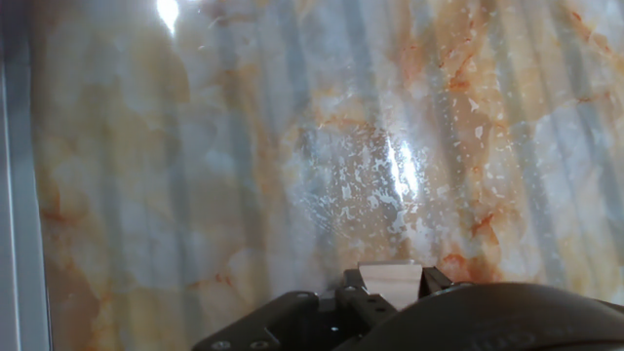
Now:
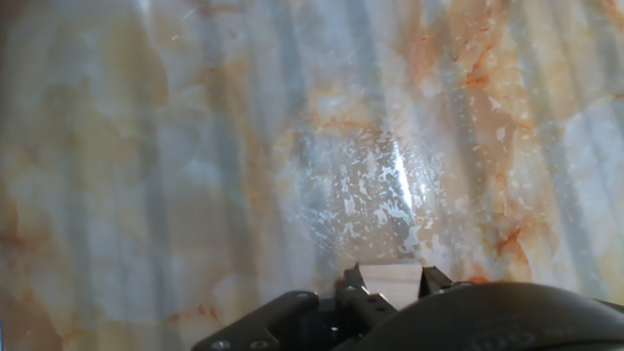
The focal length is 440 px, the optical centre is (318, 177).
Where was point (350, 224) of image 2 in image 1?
[346, 208]
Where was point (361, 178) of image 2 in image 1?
[356, 169]
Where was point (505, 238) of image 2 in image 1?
[479, 222]
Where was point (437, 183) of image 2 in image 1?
[422, 174]
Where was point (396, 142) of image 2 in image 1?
[388, 138]
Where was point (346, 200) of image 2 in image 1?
[343, 187]
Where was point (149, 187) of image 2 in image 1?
[173, 174]
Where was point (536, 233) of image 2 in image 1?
[506, 218]
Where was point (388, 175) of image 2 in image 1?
[380, 166]
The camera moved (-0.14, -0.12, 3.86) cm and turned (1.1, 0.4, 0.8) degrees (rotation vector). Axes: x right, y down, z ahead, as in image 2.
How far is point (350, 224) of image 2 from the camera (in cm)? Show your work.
Match in image 1: (346, 208)
Lens distortion: small
Without the rotation = (346, 208) rotated by (-1.1, -0.4, -0.8) degrees = (343, 216)
Parallax in y = 216 - 224 = -8 px, too small to triangulate
Depth ≈ 24.4 cm
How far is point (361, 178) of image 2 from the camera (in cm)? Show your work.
Match in image 1: (356, 169)
Lens distortion: small
Without the rotation = (356, 169) rotated by (-1.1, -0.4, -0.8) degrees = (353, 177)
Parallax in x = 353 - 361 = -8 px, too small to triangulate
Depth ≈ 24.9 cm
